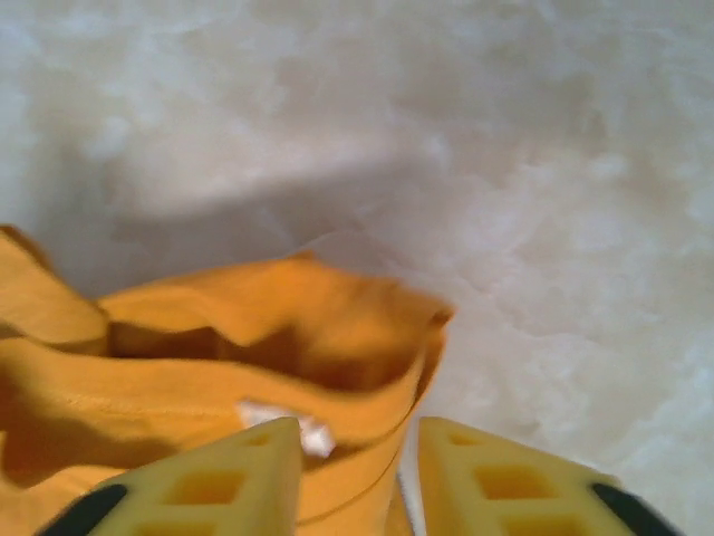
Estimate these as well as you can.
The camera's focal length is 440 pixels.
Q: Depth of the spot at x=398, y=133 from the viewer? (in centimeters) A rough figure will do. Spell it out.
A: Twenty-one centimetres
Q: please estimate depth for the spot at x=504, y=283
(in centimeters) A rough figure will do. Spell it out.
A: Twenty-one centimetres
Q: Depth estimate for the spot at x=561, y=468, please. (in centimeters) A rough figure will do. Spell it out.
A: Seven centimetres
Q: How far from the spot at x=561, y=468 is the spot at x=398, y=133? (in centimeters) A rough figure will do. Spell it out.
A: Seventeen centimetres
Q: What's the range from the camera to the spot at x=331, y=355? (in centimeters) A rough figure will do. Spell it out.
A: Seventeen centimetres
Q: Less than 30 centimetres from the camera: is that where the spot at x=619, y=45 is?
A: Yes
